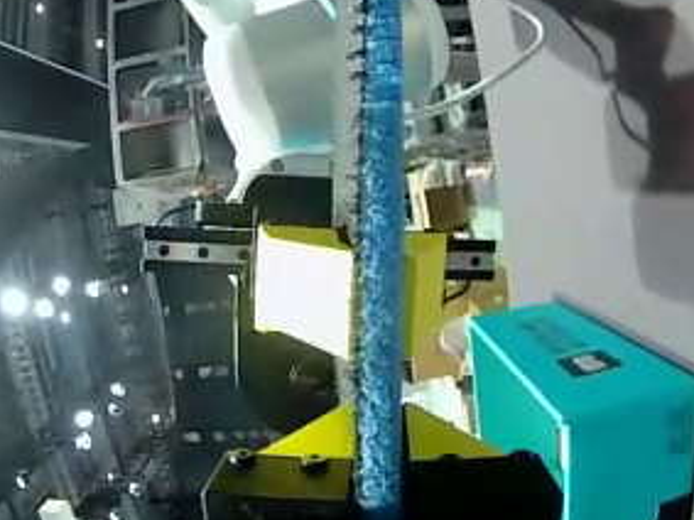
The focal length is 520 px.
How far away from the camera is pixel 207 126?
2.425m

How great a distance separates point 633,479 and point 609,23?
0.446m

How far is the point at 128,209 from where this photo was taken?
6.106m

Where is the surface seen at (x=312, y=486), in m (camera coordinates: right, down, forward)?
(-0.006, 0.037, 0.080)

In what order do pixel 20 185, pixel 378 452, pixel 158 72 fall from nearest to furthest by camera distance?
pixel 378 452, pixel 158 72, pixel 20 185

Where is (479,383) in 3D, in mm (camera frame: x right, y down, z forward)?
(192, 186, 738)

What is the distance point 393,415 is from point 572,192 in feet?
2.019

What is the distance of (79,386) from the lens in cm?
569.0

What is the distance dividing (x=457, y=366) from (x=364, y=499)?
11.073 ft

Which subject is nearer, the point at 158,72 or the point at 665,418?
the point at 665,418

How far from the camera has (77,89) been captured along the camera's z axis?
520.1 centimetres

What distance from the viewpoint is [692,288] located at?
38.1cm

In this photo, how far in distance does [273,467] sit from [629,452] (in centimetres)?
40.9

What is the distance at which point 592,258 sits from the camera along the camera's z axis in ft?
1.932

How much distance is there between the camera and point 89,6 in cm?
543.1

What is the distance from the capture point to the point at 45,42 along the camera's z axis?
4928 millimetres

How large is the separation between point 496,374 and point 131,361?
6.644 metres

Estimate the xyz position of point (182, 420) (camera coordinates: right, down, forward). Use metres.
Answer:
(-2.227, 2.159, 6.509)

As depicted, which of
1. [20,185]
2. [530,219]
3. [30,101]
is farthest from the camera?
[20,185]

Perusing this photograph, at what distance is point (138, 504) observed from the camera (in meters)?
6.194

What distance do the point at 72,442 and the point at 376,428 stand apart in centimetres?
666.6

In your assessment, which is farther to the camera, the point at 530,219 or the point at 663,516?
the point at 530,219

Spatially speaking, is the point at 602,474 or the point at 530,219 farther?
the point at 530,219
